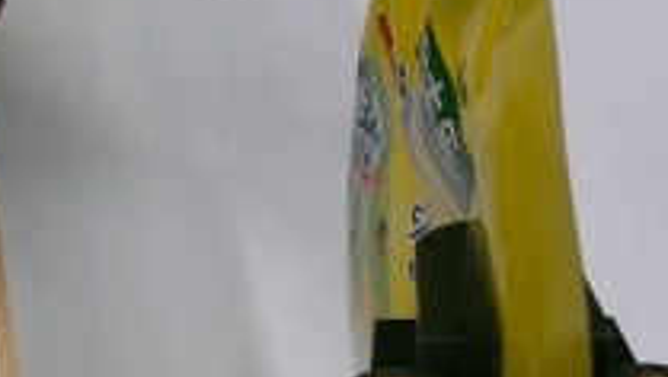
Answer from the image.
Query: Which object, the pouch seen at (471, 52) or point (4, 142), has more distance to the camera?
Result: point (4, 142)
